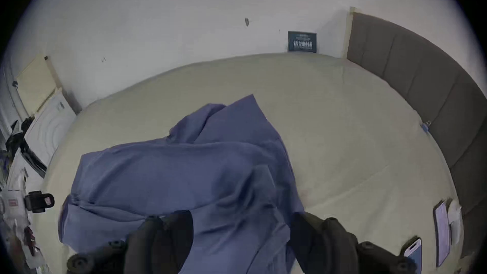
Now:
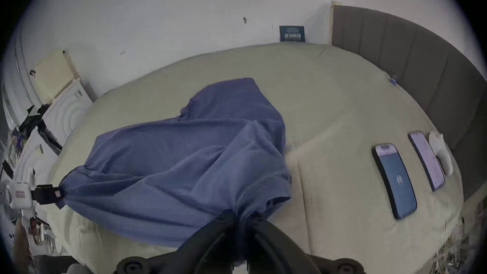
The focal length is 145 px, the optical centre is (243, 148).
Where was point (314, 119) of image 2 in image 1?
[355, 222]
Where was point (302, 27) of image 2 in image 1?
[314, 35]
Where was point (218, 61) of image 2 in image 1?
[214, 80]
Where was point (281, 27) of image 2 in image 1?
[290, 33]
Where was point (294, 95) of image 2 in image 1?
[330, 172]
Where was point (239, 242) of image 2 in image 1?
moved
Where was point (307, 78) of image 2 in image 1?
[341, 128]
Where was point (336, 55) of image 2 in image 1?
[361, 79]
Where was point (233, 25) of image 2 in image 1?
[232, 29]
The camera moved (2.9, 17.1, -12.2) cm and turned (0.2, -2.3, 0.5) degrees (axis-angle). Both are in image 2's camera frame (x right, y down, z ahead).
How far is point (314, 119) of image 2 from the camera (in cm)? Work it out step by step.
Match in image 1: (355, 222)
Lens distortion: too large to triangulate
Depth by eye ≈ 27.2 cm
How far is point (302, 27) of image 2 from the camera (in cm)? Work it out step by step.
Match in image 1: (314, 35)
Lens distortion: too large to triangulate
Depth by eye ≈ 70.6 cm
